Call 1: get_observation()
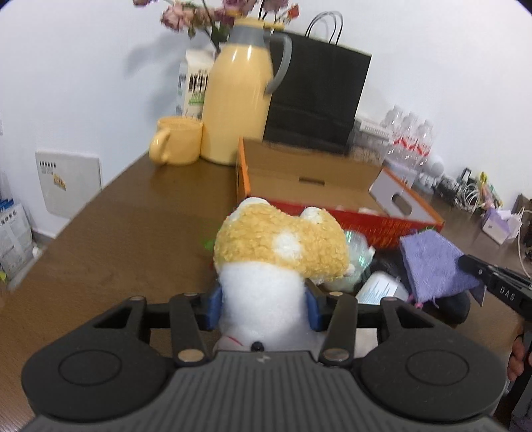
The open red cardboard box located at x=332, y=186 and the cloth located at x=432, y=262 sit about 12 in from each other.
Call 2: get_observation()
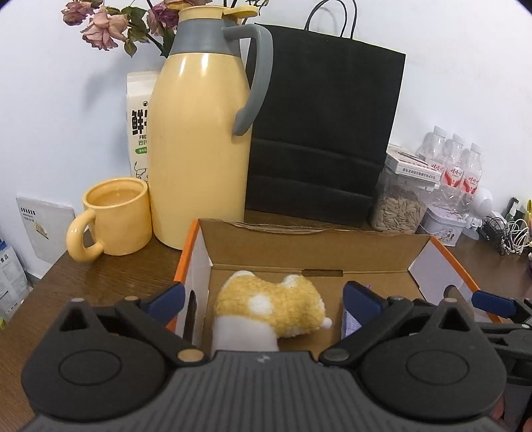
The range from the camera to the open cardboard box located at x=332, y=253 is 12 in.
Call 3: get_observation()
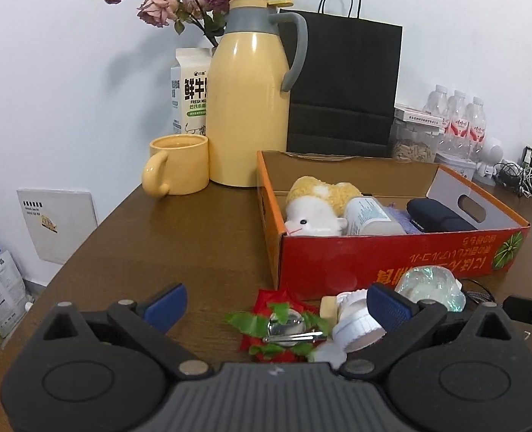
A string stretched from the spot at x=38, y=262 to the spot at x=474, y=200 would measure 58 in.
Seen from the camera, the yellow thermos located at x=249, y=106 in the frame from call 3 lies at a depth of 16 in.
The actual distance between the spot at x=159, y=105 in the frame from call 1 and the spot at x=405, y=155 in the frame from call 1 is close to 31 in.
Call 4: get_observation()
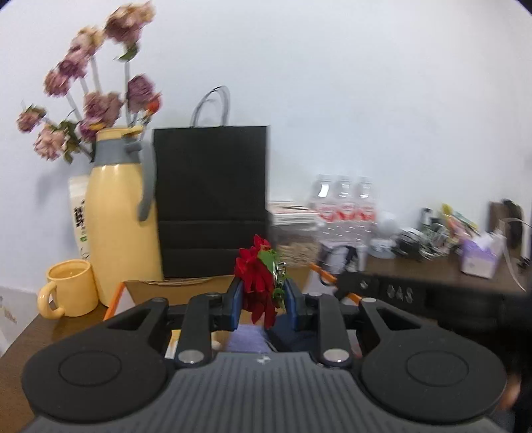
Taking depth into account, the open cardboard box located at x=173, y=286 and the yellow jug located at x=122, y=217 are 5 in apart.
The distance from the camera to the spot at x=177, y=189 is 20 in.
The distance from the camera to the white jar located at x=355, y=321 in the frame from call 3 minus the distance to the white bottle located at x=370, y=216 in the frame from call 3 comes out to -3 in.
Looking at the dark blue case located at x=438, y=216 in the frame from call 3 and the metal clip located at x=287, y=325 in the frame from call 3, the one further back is the dark blue case.
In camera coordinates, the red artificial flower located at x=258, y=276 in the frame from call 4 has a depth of 5 in.
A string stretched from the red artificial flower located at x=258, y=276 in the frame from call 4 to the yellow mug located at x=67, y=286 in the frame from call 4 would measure 15 in.
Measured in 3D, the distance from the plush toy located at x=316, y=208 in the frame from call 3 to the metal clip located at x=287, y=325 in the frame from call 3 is 6 in.
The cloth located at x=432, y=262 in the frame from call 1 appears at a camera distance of 10 in.
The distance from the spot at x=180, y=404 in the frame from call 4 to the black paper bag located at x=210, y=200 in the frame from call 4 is 19 in.
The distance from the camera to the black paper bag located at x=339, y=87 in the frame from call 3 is 20 in.
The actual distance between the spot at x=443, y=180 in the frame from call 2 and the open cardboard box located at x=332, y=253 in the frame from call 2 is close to 15 in.
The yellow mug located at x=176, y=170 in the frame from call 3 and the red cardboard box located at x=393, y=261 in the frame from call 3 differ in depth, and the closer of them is the red cardboard box.
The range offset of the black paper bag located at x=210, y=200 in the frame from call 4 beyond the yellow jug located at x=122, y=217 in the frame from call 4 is 6 in.
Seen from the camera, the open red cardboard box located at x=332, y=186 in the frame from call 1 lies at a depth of 20 in.
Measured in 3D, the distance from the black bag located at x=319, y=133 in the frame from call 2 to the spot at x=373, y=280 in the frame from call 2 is 10 in.
